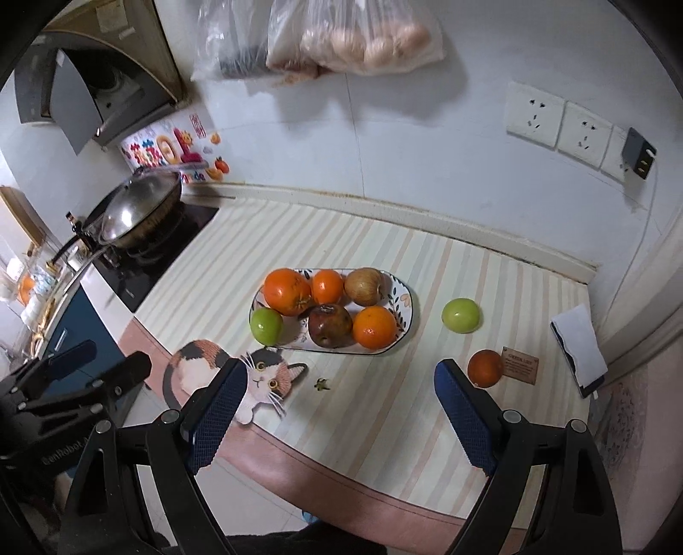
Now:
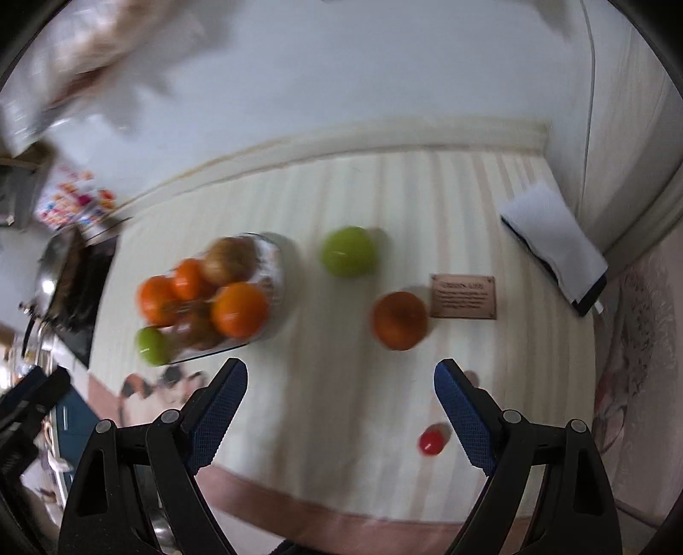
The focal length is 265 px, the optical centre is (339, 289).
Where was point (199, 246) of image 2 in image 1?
[319, 258]
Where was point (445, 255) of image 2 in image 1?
[514, 336]
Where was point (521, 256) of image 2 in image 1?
[557, 350]
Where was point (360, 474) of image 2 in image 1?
[427, 472]
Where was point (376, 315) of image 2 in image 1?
[476, 360]
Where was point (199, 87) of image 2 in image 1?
[386, 137]
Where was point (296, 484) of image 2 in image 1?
[369, 476]
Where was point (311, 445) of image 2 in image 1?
[395, 444]
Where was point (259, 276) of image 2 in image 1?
[389, 308]
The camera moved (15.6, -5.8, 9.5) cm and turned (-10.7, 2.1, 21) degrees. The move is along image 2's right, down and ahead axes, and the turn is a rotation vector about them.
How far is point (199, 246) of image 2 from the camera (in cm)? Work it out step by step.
Same point in image 1: (319, 258)
Lens distortion: too large to triangulate
Depth: about 41.1 cm
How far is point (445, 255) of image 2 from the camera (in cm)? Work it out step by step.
Same point in image 1: (514, 336)
Lens distortion: too large to triangulate
Depth: about 28.2 cm
